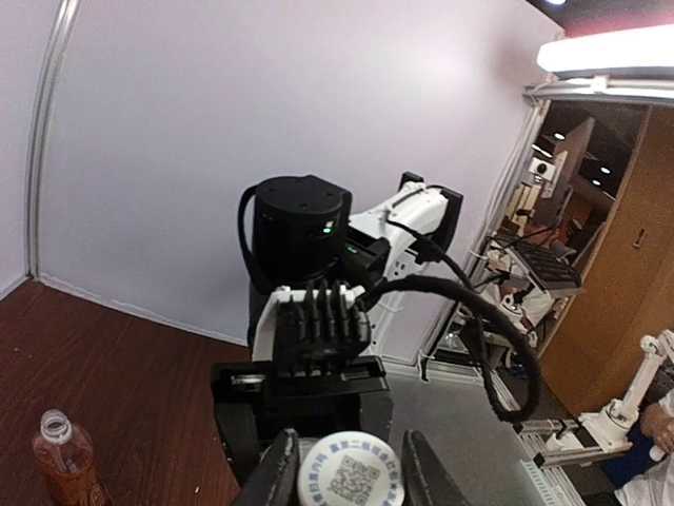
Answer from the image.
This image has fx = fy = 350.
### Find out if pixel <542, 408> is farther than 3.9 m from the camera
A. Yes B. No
B. No

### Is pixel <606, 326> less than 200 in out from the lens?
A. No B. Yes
B. Yes

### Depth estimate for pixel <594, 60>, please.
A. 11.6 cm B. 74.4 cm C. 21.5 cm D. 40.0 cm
D. 40.0 cm

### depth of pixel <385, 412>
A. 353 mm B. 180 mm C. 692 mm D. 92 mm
B. 180 mm

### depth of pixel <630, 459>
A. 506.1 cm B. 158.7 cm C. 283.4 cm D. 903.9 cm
B. 158.7 cm

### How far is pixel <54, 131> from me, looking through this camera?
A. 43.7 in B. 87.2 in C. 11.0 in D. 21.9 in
D. 21.9 in

